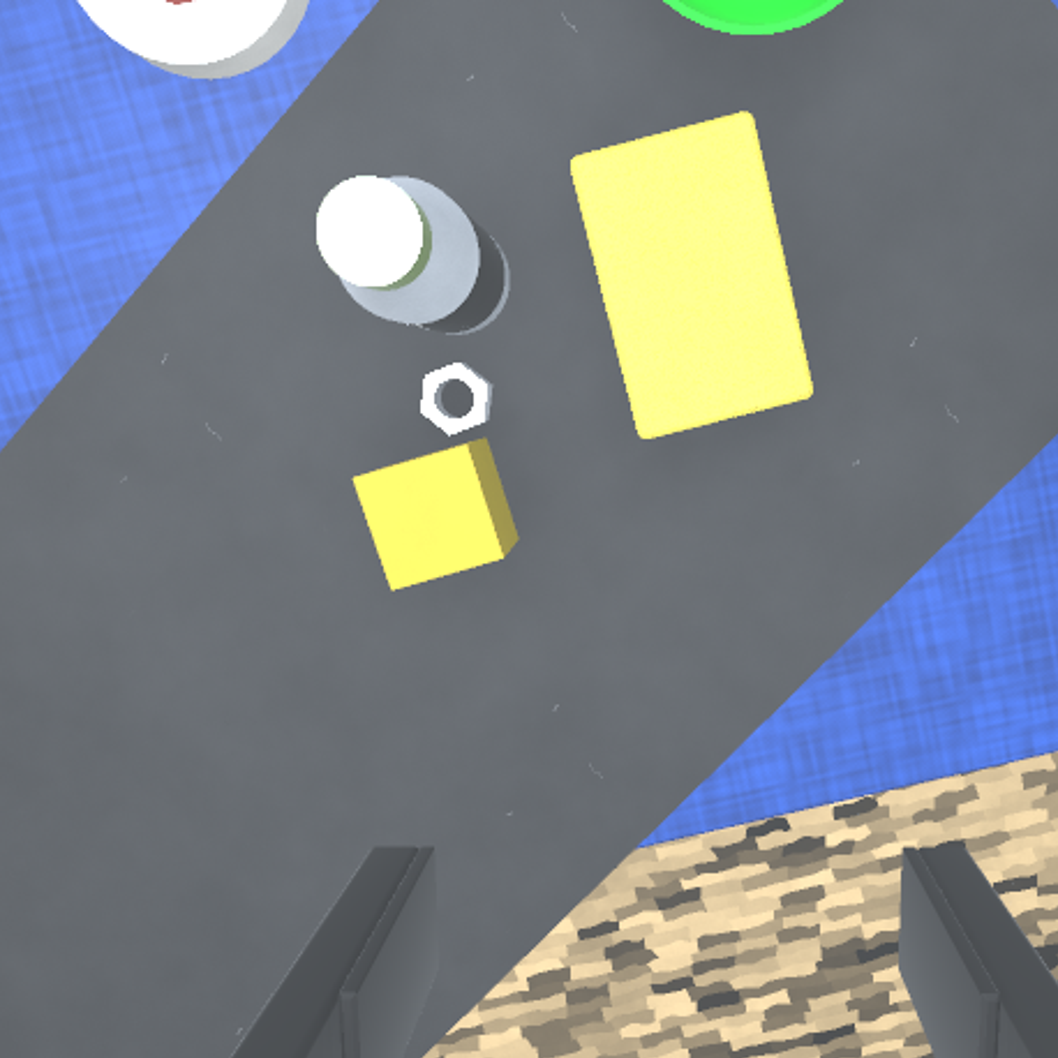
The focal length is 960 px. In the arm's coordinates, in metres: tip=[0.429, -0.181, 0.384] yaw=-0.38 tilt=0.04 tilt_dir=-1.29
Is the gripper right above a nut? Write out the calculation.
Nut: pixel (435, 398)
Spot straight below the gripper: (650, 531)
Error right in the image ≈ -0.088 m
Error up in the image ≈ 0.056 m
Image right, in the arm's axes = (cos(yaw), sin(yaw)) = (cos(-0.38), sin(-0.38)) = (0.929, -0.371)
Image up, in the arm's axes = (-sin(yaw), cos(yaw)) = (0.371, 0.929)
Move = error right · image right + error up · image up = -0.088 · (0.929, -0.371) + 0.056 · (0.371, 0.929) = (-0.061, 0.085) m
Goal = tip + move = (0.429, -0.181) + (-0.061, 0.085) = (0.368, -0.096) m
Length of the move = √((-0.061)² + 0.085²) = 0.105 m
Lined up (within 0.02 m)? 0.105 ≥ 0.02, so no
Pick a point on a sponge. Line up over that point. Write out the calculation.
Sponge: pixel (694, 276)
Spot straight below the gripper: (650, 531)
Error right in the image ≈ 0.017 m
Error up in the image ≈ 0.104 m
Image right, in the arm's axes = (cos(yaw), sin(yaw)) = (cos(-0.38), sin(-0.38)) = (0.929, -0.371)
Image up, in the arm's axes = (-sin(yaw), cos(yaw)) = (0.371, 0.929)
Move = error right · image right + error up · image up = 0.017 · (0.929, -0.371) + 0.104 · (0.371, 0.929) = (0.054, 0.090) m
Goal = tip + move = (0.429, -0.181) + (0.054, 0.090) = (0.483, -0.091) m
Length of the move = √(0.054² + 0.090²) = 0.105 m
Lined up before the move (within 0.02 m)? 0.105 ≥ 0.02, so no
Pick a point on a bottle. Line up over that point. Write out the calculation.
Bottle: pixel (412, 255)
Spot straight below the gripper: (650, 531)
Error right in the image ≈ -0.068 m
Error up in the image ≈ 0.099 m
Image right, in the arm's axes = (cos(yaw), sin(yaw)) = (cos(-0.38), sin(-0.38)) = (0.929, -0.371)
Image up, in the arm's axes = (-sin(yaw), cos(yaw)) = (0.371, 0.929)
Move = error right · image right + error up · image up = -0.068 · (0.929, -0.371) + 0.099 · (0.371, 0.929) = (-0.026, 0.117) m
Goal = tip + move = (0.429, -0.181) + (-0.026, 0.117) = (0.403, -0.064) m
Length of the move = √((-0.026)² + 0.117²) = 0.120 m
Lined up before the move (within 0.02 m)? 0.120 ≥ 0.02, so no
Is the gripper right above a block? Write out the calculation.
Block: pixel (437, 513)
Spot straight below the gripper: (650, 531)
Error right in the image ≈ -0.082 m
Error up in the image ≈ 0.014 m
Image right, in the arm's axes = (cos(yaw), sin(yaw)) = (cos(-0.38), sin(-0.38)) = (0.929, -0.371)
Image up, in the arm's axes = (-sin(yaw), cos(yaw)) = (0.371, 0.929)
Move = error right · image right + error up · image up = -0.082 · (0.929, -0.371) + 0.014 · (0.371, 0.929) = (-0.071, 0.043) m
Goal = tip + move = (0.429, -0.181) + (-0.071, 0.043) = (0.358, -0.138) m
Length of the move = √((-0.071)² + 0.043²) = 0.083 m
Lined up (within 0.02 m)? 0.083 ≥ 0.02, so no
